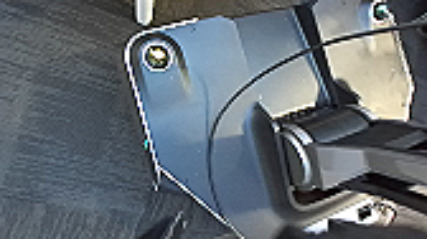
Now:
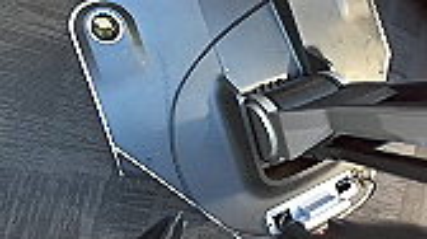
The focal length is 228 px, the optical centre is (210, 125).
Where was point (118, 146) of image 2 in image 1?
[161, 165]
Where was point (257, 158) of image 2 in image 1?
[288, 183]
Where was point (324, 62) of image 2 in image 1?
[352, 95]
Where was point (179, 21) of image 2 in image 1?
[221, 52]
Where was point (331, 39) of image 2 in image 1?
[358, 72]
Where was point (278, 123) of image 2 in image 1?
[314, 155]
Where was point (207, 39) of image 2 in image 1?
[246, 70]
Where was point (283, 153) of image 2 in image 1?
[314, 182]
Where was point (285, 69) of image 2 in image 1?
[314, 98]
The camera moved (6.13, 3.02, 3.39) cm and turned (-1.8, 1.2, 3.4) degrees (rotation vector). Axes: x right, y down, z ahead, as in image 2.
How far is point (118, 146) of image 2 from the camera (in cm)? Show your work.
Match in image 1: (161, 165)
Lens distortion: small
Corrected for the turn = (161, 165) rotated by (1.8, -1.2, -3.4) degrees = (159, 161)
Parallax in x = 159 - 118 = 41 px
Pixels from centre = 159 - 210 = -51 px
Depth = (focal length * move right - pixels from centre * move ahead) / parallax = (228 * 6.13 - (-51) * 3.39) / 41 = (1397.64 - (-172.89)) / 41 = 1570.53 / 41 = 38.3 cm
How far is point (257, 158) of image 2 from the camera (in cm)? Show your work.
Match in image 1: (288, 183)
Lens distortion: small
Corrected for the turn = (288, 183) rotated by (1.8, -1.2, -3.4) degrees = (285, 171)
Parallax in x = 285 - 257 = 28 px
Pixels from centre = 285 - 210 = 75 px
Depth = (focal length * move right - pixels from centre * move ahead) / parallax = (228 * 6.13 - 75 * 3.39) / 28 = (1397.64 - 254.25) / 28 = 1143.39 / 28 = 40.8 cm
